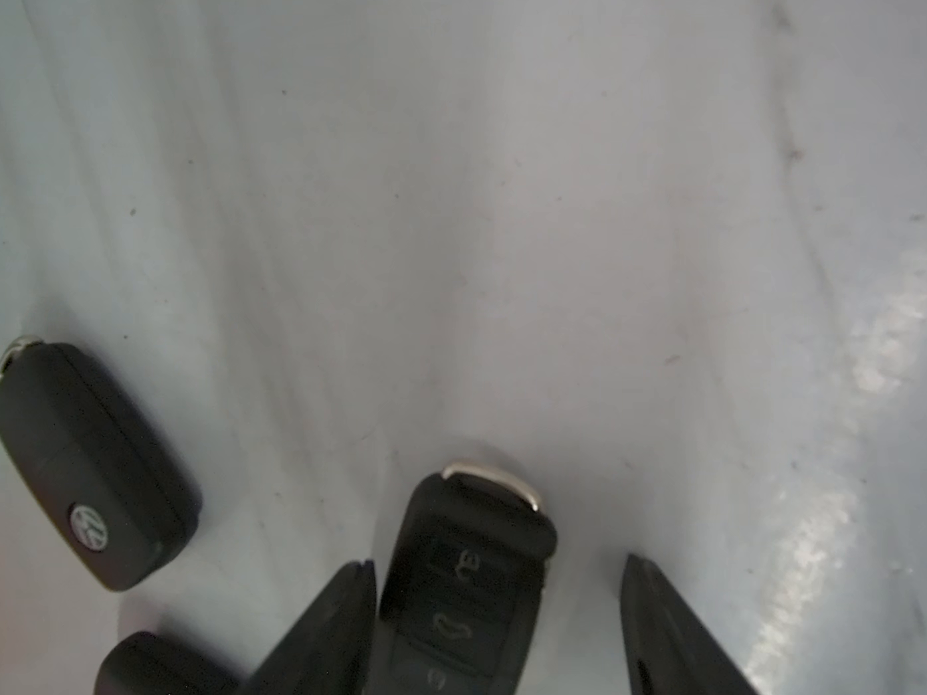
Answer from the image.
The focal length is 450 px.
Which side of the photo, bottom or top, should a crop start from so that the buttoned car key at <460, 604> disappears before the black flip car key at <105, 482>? Bottom
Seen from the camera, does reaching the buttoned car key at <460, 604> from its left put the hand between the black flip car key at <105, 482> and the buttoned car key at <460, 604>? Yes
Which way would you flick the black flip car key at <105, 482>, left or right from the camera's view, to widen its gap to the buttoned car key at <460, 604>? Left
